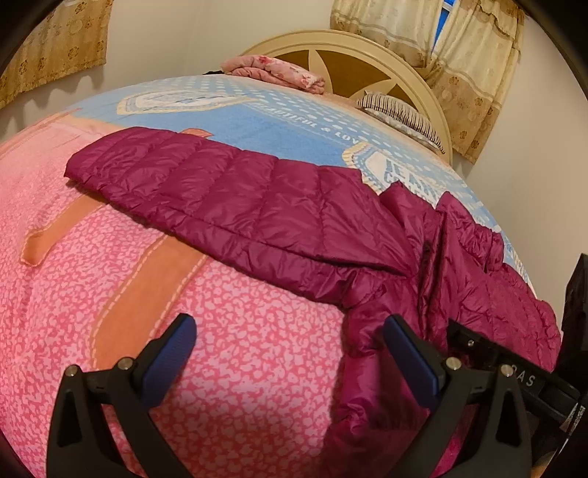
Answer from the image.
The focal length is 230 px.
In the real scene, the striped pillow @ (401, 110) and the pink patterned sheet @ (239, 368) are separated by 1513mm, point to point.
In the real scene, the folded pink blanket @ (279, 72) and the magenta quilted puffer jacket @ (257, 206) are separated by 1199mm, point to point.
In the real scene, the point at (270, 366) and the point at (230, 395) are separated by 28mm, point to point.
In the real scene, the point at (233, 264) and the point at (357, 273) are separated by 87mm, point to point.
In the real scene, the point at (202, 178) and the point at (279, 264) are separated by 112mm, point to point.
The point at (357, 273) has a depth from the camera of 155mm.
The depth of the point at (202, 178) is 188mm.
